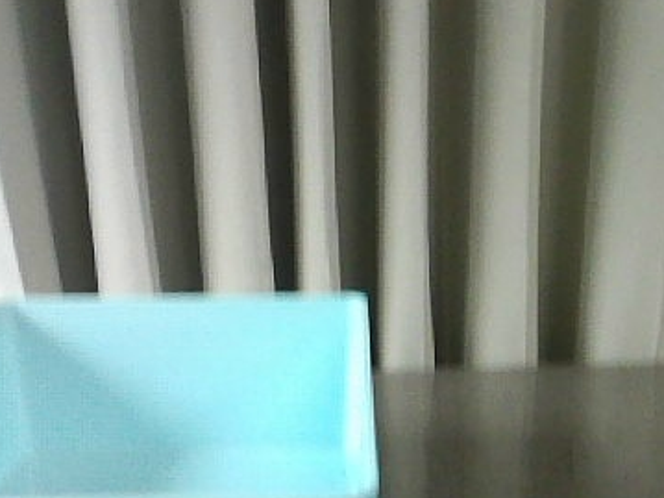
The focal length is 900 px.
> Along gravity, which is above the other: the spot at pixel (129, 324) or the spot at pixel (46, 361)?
It's the spot at pixel (129, 324).
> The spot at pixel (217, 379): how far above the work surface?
It's 52 millimetres up.
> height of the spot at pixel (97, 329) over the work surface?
Its height is 89 millimetres.
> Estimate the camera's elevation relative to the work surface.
The camera is at 227 millimetres.
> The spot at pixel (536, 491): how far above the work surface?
It's 0 millimetres up.
